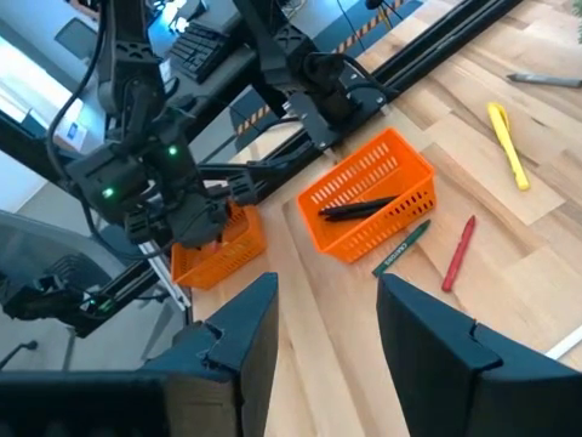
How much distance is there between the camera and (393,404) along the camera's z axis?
0.355 metres

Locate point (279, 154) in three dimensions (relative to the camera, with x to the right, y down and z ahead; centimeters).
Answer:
(-1.9, -10.9, 67.3)

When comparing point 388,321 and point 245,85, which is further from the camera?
point 245,85

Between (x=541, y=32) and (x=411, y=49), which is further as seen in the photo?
(x=411, y=49)

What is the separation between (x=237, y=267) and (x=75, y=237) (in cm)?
102.3

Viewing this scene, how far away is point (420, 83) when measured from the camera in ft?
1.938

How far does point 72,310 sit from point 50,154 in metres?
0.361

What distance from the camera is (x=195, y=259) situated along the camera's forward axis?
2.130 ft

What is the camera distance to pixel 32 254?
1275mm

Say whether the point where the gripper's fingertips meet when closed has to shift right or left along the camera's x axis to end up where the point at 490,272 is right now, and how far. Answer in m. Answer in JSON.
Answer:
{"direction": "right", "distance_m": 0.179}

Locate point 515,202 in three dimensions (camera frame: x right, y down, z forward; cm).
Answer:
(22.9, -1.7, 39.4)

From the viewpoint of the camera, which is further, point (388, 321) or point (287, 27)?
point (287, 27)

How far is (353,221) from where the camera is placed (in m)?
0.511

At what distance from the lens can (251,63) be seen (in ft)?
3.038

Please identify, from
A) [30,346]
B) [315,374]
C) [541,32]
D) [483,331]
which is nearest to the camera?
[483,331]

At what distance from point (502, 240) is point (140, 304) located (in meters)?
2.175

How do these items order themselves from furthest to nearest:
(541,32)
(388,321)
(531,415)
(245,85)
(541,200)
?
(245,85) > (541,32) > (541,200) > (388,321) > (531,415)

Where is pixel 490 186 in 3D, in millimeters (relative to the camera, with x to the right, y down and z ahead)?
(217, -35, 422)

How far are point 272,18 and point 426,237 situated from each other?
13.34 inches

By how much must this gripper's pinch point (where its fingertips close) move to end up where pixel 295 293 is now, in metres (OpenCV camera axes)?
(-0.006, 0.076, 0.395)

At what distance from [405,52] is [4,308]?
776 mm

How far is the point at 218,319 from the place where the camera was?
0.075 meters

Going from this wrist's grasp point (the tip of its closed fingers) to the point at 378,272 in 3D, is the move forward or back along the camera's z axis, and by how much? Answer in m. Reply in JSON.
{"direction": "forward", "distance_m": 0.331}

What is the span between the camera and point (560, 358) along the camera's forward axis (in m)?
0.300

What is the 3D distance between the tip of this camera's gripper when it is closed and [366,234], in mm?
343

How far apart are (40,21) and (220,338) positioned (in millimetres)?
6028

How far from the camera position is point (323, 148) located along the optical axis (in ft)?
1.995
